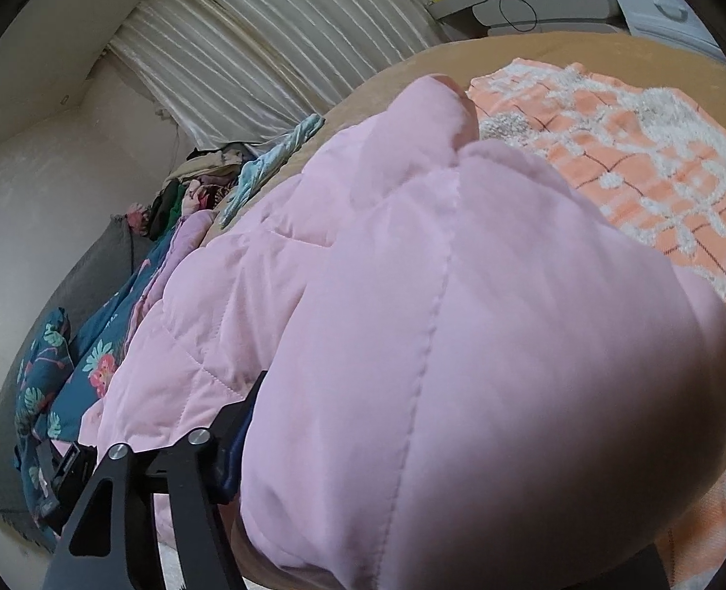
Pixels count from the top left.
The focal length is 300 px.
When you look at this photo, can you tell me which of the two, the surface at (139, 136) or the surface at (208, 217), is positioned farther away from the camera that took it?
surface at (139, 136)
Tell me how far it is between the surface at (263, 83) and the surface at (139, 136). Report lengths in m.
1.40
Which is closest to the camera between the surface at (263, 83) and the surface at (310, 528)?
surface at (310, 528)
